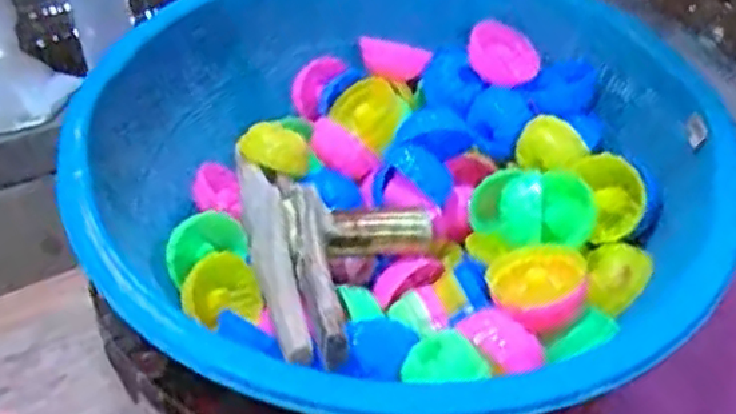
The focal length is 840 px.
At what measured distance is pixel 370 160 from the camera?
0.66 metres

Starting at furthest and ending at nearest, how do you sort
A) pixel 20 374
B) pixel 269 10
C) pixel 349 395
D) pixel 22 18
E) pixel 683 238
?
pixel 22 18 → pixel 269 10 → pixel 20 374 → pixel 683 238 → pixel 349 395

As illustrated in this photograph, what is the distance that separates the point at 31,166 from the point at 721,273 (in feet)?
2.46

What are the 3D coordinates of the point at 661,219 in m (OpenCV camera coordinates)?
(0.201, 0.009, 0.588)

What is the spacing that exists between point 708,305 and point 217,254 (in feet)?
0.99

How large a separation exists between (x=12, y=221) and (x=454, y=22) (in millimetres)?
595

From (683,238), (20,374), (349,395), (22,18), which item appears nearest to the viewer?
(349,395)

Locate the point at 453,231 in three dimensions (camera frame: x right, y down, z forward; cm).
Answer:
(6.5, 1.9, 65.0)

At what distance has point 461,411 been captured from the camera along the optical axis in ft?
1.38

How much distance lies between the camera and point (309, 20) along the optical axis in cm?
70.1

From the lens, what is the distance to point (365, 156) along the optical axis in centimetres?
66.3

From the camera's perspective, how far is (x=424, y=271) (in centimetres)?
60.7

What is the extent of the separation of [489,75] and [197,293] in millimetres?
295

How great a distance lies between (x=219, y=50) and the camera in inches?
26.39

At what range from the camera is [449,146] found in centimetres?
62.9

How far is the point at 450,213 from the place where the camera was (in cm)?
64.5

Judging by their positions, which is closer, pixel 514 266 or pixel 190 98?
pixel 514 266

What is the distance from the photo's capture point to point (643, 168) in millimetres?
613

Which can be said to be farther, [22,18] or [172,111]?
[22,18]

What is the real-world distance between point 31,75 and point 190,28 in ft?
1.31

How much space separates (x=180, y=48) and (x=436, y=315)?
0.28 meters

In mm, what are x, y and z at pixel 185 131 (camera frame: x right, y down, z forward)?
(-144, -59, 655)

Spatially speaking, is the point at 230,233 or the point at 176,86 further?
the point at 176,86
